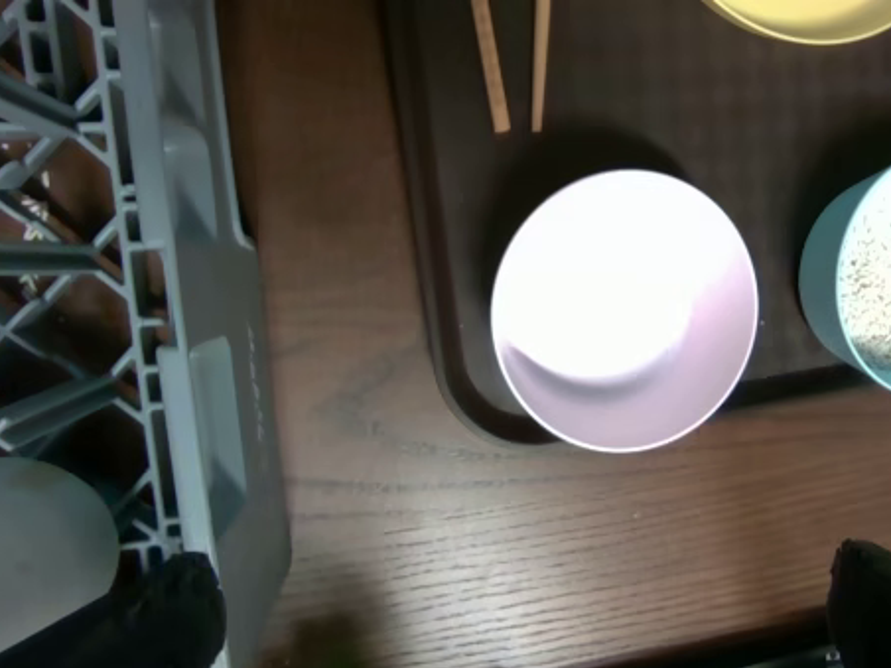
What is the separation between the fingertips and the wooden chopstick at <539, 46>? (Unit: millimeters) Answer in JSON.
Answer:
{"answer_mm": 266}
